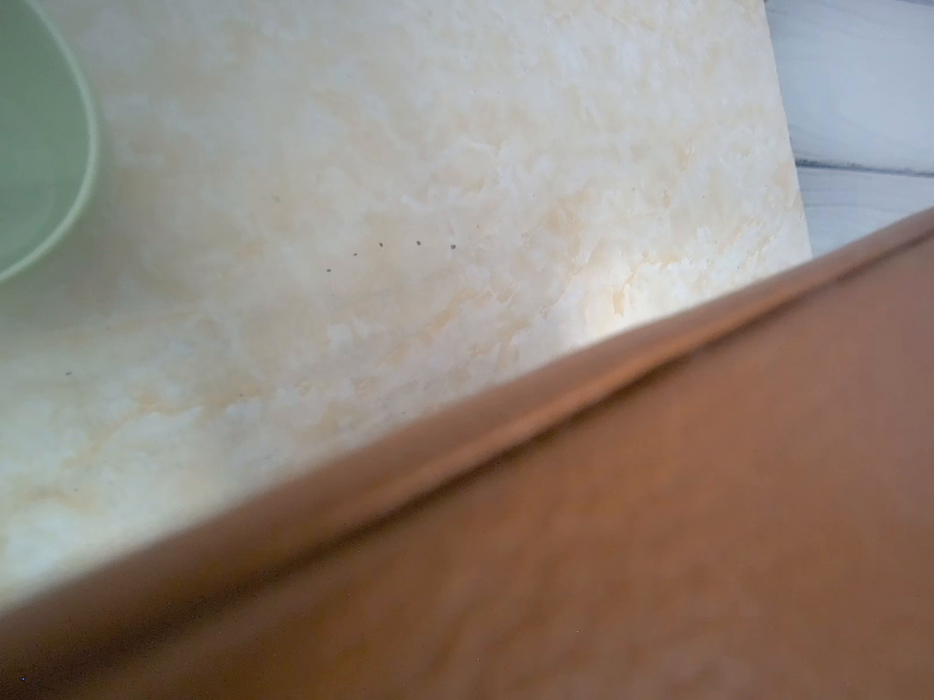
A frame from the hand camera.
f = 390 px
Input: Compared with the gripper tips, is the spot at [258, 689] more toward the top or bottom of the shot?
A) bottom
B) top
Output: A
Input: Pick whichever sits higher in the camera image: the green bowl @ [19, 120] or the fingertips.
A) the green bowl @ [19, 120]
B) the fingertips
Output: A
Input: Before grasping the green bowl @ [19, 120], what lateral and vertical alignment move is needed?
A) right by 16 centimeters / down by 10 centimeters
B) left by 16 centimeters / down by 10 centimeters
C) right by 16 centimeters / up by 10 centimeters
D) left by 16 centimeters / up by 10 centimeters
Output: D
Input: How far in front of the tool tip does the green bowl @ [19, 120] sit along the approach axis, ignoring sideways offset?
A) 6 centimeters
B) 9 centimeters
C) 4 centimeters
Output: B
